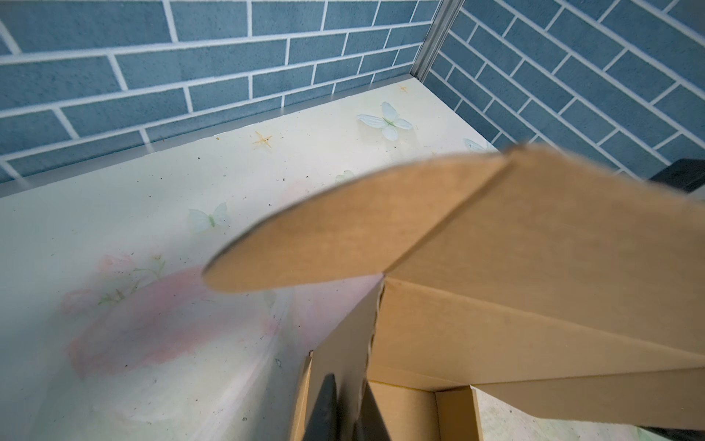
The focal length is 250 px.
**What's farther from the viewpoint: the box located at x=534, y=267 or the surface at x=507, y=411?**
The surface at x=507, y=411.

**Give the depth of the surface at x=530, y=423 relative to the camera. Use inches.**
About 10.9 inches.

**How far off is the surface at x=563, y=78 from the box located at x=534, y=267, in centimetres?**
About 65.4 centimetres.

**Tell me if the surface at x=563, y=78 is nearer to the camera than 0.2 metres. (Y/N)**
N.

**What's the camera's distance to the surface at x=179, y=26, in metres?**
About 0.267 metres.

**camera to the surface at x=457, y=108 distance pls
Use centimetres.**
About 64.4 centimetres.

